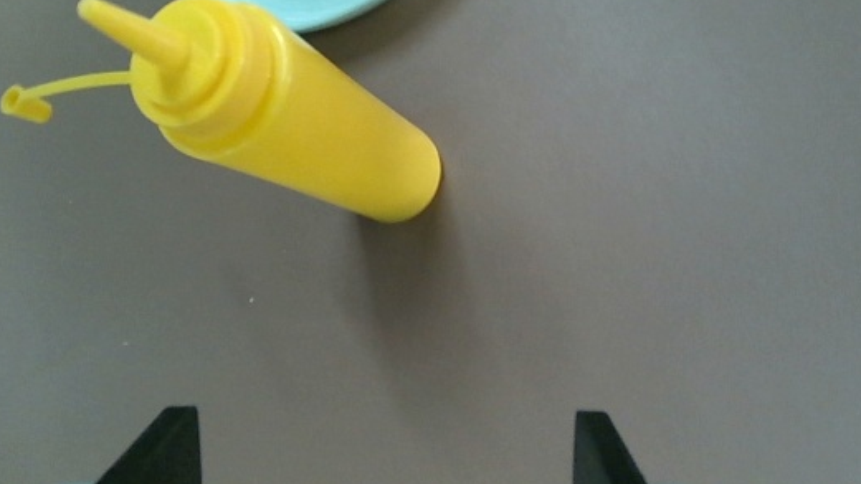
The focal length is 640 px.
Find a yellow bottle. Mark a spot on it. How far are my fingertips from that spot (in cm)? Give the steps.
Where the fingertips would meet: pixel (393, 425), depth ≈ 16.4 cm
Yellow bottle: pixel (238, 91), depth ≈ 16.6 cm
Ahead = object depth − fingertip depth = 16.6 − 16.4 = 0.2 cm
Right of the fingertips ≈ -4.0 cm
Down from the fingertips ≈ -8.6 cm
Straight-line distance = √(ahead² + right² + down²) = √(0.2² + (-4.0)² + (-8.6)²) = 9.5 cm
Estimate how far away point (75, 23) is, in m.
0.410
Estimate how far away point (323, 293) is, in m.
0.310
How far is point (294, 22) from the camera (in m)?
0.318
